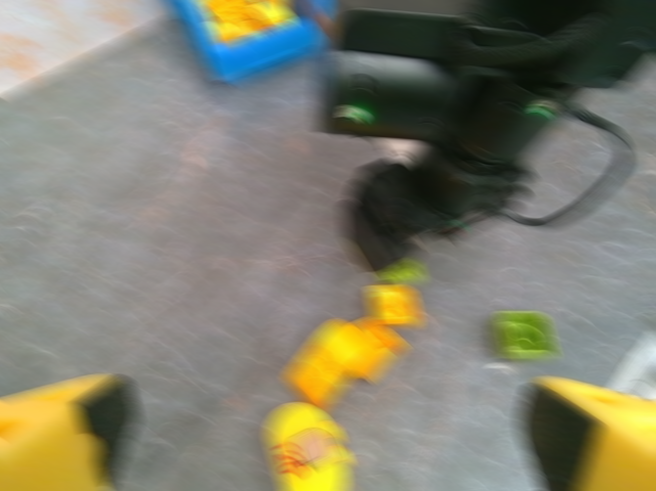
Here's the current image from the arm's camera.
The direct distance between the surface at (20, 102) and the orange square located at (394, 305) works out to fifty-four centimetres.
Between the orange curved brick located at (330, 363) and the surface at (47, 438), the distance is twenty-two centimetres.
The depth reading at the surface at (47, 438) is seven centimetres.
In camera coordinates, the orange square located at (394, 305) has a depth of thirty-three centimetres.
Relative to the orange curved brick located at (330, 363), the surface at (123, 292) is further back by eight centimetres.
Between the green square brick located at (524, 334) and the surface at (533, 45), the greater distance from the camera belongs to the green square brick located at (524, 334).
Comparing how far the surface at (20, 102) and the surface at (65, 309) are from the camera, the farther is the surface at (20, 102).
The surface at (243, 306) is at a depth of thirty-five centimetres.
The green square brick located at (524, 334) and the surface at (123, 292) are thirty-four centimetres apart.
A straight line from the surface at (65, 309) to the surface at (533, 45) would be thirty-nine centimetres long.
